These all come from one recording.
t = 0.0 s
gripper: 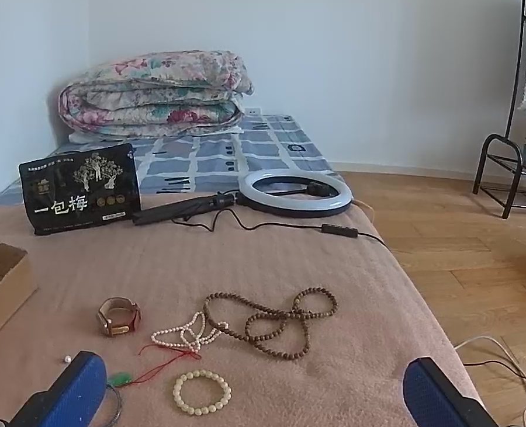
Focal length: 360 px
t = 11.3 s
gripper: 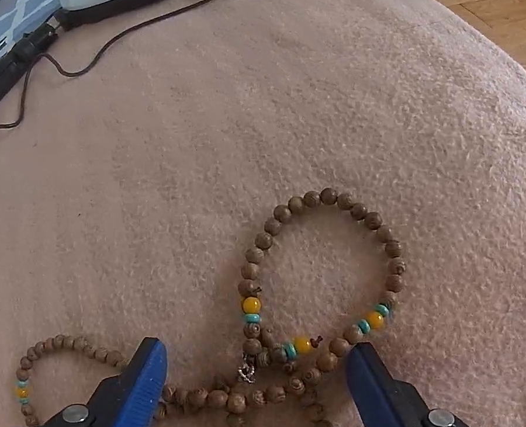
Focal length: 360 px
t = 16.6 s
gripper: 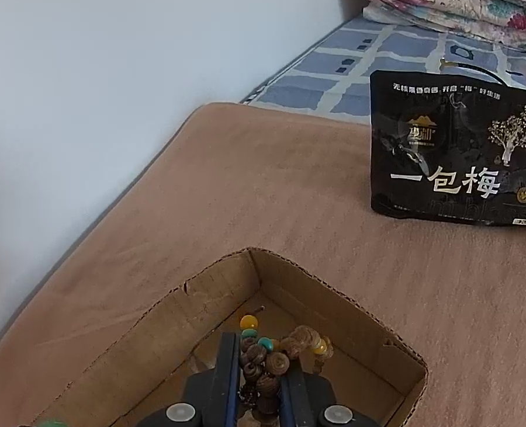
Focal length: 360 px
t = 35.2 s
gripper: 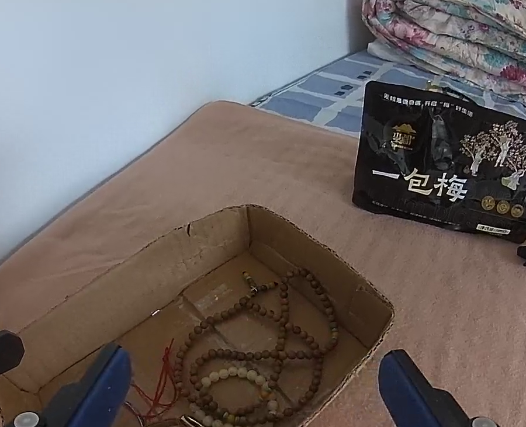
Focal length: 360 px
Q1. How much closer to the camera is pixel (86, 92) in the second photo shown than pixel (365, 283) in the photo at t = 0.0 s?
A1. 0.299 meters.

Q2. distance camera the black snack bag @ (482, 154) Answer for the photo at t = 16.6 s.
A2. 0.283 meters.

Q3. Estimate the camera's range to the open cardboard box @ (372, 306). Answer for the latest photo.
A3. 0.246 meters.

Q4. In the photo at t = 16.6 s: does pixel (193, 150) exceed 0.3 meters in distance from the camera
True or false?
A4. True.

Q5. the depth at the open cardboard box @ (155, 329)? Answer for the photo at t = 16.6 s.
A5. 0.246 meters.

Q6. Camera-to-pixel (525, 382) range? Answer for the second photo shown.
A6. 0.093 meters.

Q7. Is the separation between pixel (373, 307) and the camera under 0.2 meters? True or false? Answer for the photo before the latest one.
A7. False.

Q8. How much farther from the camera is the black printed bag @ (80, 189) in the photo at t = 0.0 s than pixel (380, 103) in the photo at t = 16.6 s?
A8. 0.343 meters.

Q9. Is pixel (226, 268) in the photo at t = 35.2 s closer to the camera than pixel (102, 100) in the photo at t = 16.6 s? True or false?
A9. True.

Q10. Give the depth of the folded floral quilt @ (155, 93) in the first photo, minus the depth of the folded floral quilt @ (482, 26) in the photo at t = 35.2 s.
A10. 0.494 meters.

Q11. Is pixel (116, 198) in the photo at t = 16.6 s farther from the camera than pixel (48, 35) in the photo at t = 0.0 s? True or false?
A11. False.

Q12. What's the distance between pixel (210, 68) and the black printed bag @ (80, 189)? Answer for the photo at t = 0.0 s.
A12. 0.775 meters.

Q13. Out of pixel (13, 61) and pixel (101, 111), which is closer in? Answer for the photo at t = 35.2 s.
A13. Pixel (13, 61).

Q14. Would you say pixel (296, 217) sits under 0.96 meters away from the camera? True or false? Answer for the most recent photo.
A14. True.

